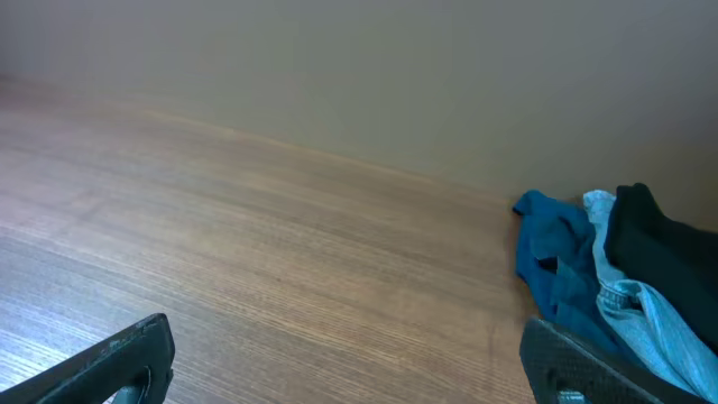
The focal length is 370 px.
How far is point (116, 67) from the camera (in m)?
0.68
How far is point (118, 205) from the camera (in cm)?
42.0
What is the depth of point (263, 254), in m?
0.39
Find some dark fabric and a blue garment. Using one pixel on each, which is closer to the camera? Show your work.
Dark fabric: pixel (662, 251), depth ≈ 37.8 cm
Blue garment: pixel (636, 310), depth ≈ 29.7 cm
Comparison: 29.7 < 37.8
Closer to the camera: blue garment
